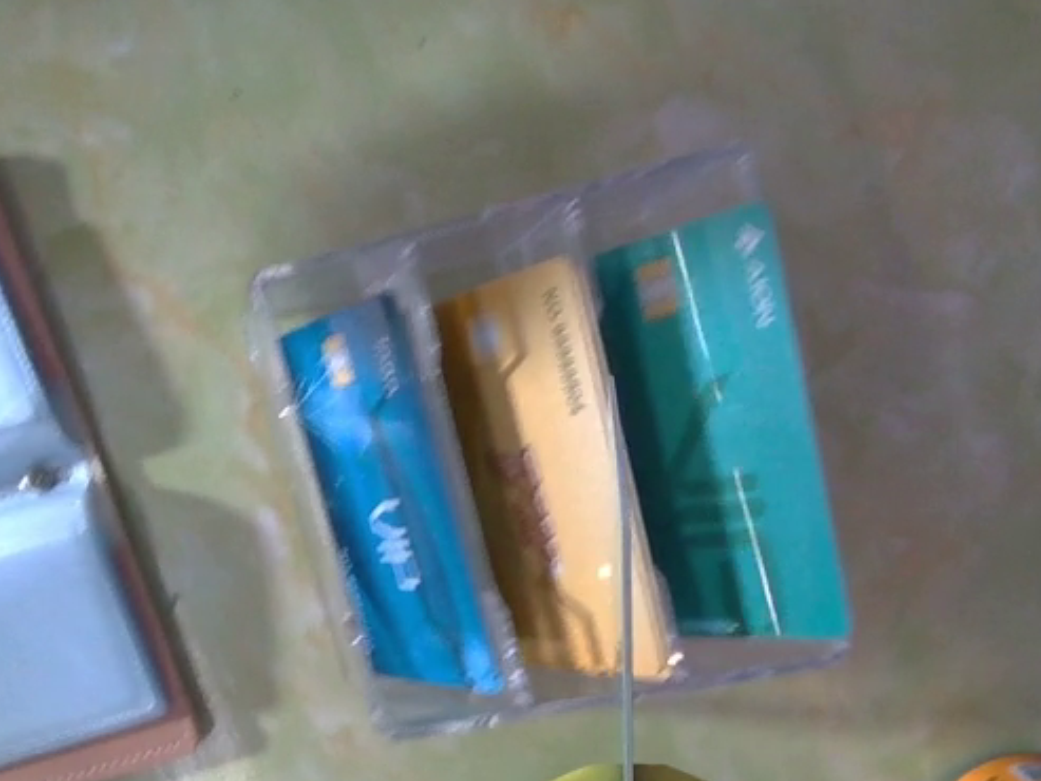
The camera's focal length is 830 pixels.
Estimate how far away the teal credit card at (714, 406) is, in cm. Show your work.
True size ≈ 8.3 cm
Opposite edges: (678, 229), (761, 634)
Apparent size = √((761 - 678)² + (634 - 229)²) = 413 px
Distance from the camera = focal length × true size / apparent size = 830 × 8.3 / 413 = 16.7 cm
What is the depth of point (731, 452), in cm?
16.5
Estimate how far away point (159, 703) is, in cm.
21.0
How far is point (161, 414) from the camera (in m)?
0.21
